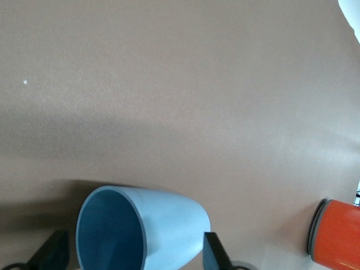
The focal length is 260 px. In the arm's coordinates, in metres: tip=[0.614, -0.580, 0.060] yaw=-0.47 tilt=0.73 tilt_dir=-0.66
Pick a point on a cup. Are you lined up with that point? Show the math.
Cup: pixel (136, 242)
Going straight down, the gripper lands at: (136, 248)
Offset right in the image ~ 0.039 m
Offset up in the image ~ -0.035 m (measured parallel to the ground, though from here the point appears above the landing spot)
Image right, in the arm's axes = (cos(yaw), sin(yaw)) = (cos(-0.47), sin(-0.47)) = (0.892, -0.453)
Image up, in the arm's axes = (-sin(yaw), cos(yaw)) = (0.453, 0.892)
Move = offset right * image right + offset up * image up = 0.039 * (0.892, -0.453) + (-0.035) * (0.453, 0.892) = (0.019, -0.049) m
Goal = tip + move = (0.614, -0.580) + (0.019, -0.049) = (0.633, -0.629) m
Distance to move = sqrt(0.019**2 + (-0.049)**2) = 0.053 m
Lined up (within 0.02 m)? 0.053 >= 0.02, so no
